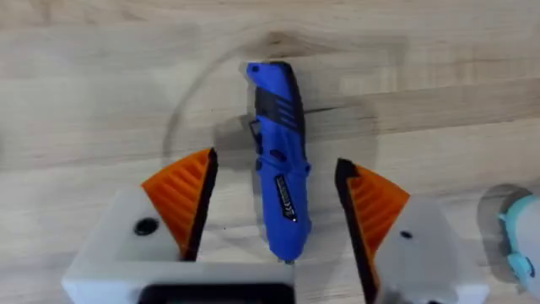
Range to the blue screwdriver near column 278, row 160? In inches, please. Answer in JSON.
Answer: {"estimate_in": 11.6}
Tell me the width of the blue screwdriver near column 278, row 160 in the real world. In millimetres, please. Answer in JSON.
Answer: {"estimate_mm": 49}
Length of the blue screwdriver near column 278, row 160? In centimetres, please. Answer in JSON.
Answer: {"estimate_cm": 20.1}
